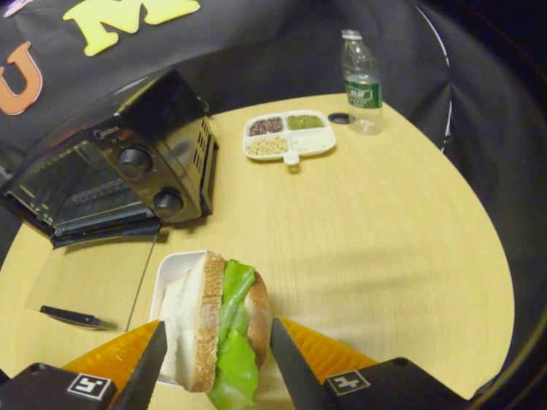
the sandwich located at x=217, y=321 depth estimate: 0.109 m.
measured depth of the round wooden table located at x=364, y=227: 0.257 m.
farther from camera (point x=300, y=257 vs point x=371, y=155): Point x=371, y=155.
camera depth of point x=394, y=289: 0.201 m.
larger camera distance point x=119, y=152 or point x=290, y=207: Point x=290, y=207.
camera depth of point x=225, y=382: 0.090 m.
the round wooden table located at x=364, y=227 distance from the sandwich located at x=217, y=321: 0.204 m.
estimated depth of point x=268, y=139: 0.373 m.
